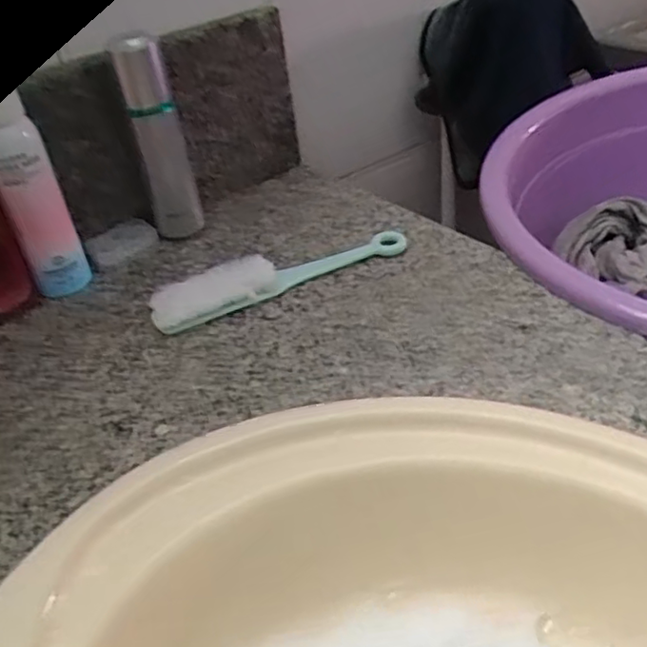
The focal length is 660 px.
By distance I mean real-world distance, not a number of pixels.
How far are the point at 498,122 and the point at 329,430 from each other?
518mm

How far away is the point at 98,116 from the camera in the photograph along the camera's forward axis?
20.72 inches

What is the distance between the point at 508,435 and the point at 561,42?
0.553 meters

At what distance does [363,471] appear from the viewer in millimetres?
366

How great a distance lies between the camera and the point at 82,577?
0.322 m

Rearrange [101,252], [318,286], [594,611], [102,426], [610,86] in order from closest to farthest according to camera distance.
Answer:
[594,611] < [102,426] < [318,286] < [101,252] < [610,86]

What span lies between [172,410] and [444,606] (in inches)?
7.95

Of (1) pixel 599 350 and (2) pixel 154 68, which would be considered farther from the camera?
(2) pixel 154 68

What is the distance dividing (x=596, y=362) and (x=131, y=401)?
0.981ft

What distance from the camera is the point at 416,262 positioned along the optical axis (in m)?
0.520

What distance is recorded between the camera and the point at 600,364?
41.0 cm

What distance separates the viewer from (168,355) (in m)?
0.463

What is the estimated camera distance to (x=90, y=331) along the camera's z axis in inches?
19.52

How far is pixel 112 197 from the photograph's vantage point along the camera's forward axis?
22.52 inches

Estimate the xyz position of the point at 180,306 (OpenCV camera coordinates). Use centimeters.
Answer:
(-10.5, -1.2, 48.4)

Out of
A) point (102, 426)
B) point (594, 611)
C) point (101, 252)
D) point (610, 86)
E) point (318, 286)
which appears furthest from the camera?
point (610, 86)

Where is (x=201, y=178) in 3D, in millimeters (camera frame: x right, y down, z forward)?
(-115, -137, 621)

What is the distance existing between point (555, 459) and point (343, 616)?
0.145 metres

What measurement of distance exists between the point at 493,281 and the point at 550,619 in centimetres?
23.4

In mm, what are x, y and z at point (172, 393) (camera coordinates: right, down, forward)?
(-100, 46, 434)

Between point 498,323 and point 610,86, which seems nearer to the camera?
point 498,323

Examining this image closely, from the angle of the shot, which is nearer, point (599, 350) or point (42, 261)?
point (599, 350)

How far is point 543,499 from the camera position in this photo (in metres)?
0.351
